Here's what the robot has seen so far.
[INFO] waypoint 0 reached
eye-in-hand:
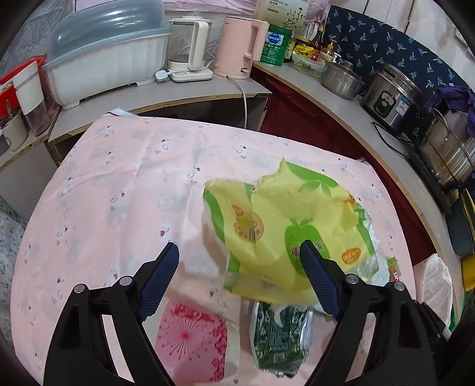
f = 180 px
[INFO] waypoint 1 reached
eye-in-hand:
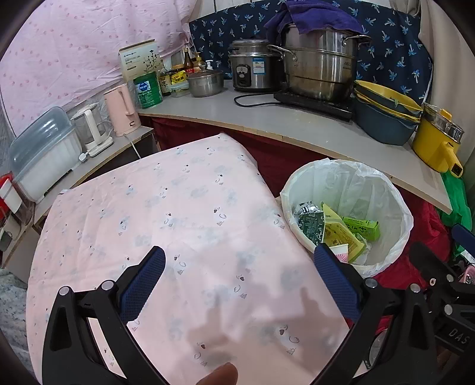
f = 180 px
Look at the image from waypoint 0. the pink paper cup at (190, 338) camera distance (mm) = 102
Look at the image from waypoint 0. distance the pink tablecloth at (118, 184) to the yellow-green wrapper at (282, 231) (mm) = 219
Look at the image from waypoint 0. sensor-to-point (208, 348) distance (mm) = 101
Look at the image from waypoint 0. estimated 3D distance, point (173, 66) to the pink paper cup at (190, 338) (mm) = 664
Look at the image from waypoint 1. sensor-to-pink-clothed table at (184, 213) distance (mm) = 314
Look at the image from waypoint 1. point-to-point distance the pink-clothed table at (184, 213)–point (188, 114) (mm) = 450
